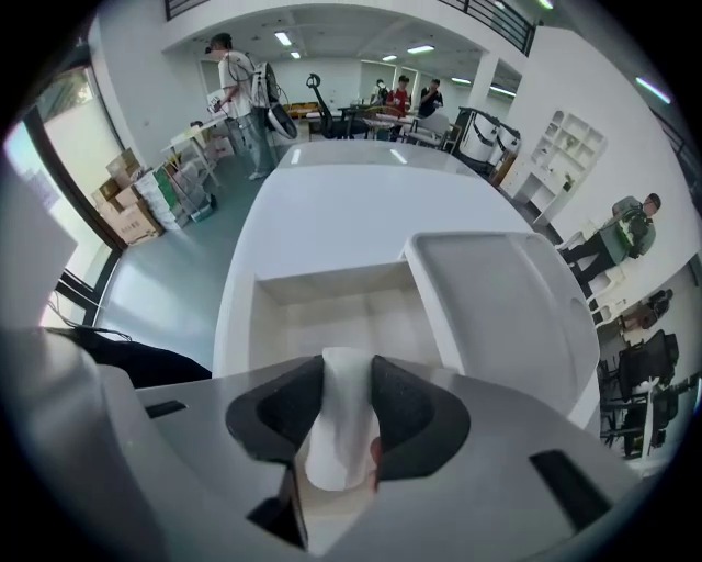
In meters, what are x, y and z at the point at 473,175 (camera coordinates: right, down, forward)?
(0.400, -0.336, 0.419)

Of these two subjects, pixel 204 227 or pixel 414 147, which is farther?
pixel 204 227

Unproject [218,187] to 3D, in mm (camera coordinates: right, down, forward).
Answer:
(-1811, -1234, 1736)

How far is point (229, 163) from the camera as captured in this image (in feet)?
7.130

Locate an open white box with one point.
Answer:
[329,308]

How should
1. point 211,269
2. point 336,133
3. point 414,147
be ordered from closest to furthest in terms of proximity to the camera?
point 414,147
point 211,269
point 336,133

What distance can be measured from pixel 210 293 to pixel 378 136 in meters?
2.745

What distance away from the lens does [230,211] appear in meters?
1.464

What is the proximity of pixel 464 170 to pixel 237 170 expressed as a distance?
114.89 inches

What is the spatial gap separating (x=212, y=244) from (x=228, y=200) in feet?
2.295

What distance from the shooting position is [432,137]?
1882 millimetres

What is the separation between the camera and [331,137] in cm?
163.2

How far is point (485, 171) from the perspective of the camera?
2.237m

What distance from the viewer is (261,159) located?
1728 millimetres

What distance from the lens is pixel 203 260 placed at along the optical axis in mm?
1144

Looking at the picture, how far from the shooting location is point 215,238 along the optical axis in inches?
49.95

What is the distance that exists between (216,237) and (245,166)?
5.319 feet
